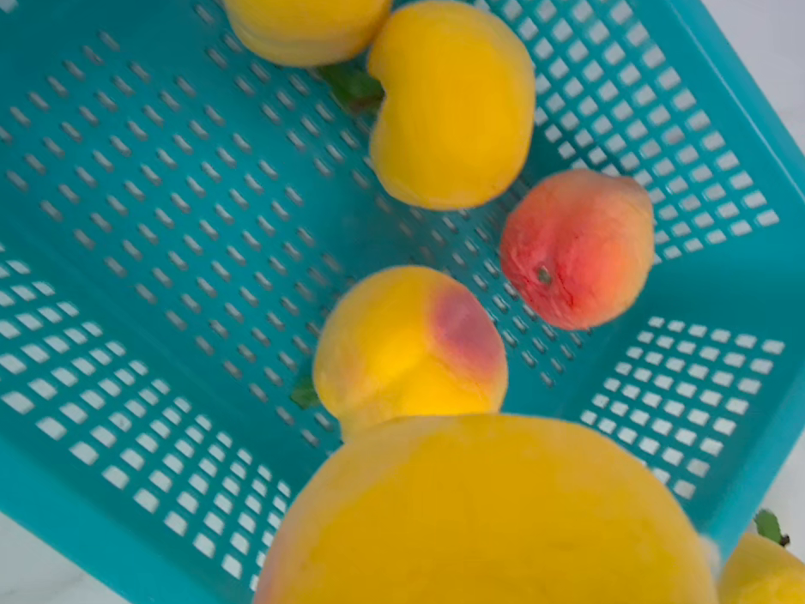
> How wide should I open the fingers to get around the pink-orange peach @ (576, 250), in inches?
~2.6in.
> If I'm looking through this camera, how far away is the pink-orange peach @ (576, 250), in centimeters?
~23.9cm.
